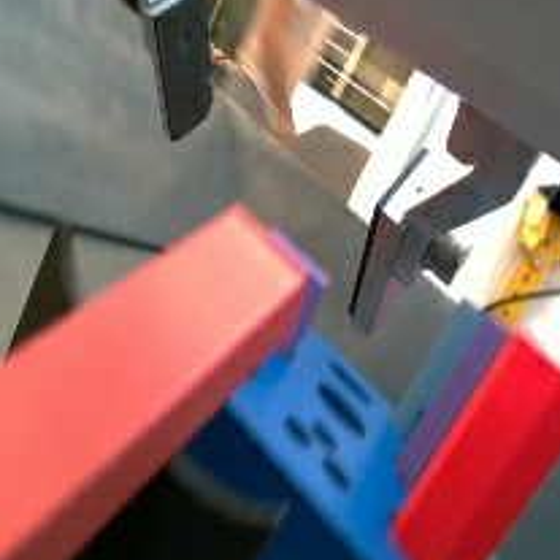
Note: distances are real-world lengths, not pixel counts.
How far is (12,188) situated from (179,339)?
0.834ft

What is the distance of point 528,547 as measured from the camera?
0.46 meters

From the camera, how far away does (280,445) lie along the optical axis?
212 millimetres

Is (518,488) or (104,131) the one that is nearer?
(518,488)

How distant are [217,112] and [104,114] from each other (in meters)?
0.24

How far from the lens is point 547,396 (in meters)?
0.19

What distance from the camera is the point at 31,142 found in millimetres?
325

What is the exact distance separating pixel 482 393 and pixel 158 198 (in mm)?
363

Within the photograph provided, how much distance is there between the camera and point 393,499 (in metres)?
0.26

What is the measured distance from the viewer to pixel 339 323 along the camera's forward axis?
21.83 inches

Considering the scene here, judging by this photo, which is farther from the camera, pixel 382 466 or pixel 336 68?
pixel 336 68

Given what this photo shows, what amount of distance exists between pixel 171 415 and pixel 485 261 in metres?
0.59

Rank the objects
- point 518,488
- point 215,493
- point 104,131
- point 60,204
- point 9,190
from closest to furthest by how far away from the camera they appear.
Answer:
point 215,493, point 518,488, point 9,190, point 60,204, point 104,131

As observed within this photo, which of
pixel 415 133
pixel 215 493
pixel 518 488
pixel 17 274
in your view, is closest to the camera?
pixel 215 493

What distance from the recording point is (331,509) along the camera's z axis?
19.9 centimetres

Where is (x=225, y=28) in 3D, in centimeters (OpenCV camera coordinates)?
(-47.4, -164.8, 364.7)

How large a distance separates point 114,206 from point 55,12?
0.460 feet

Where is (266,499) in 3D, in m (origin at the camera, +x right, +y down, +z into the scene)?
(-0.007, 0.079, 0.203)

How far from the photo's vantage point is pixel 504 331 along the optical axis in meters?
0.26

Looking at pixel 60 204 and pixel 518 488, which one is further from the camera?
pixel 60 204

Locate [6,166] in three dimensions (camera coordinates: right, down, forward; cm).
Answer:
(-20.6, -6.5, 30.3)

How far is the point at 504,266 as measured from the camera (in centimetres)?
60.2

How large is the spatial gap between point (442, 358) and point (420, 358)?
0.596ft
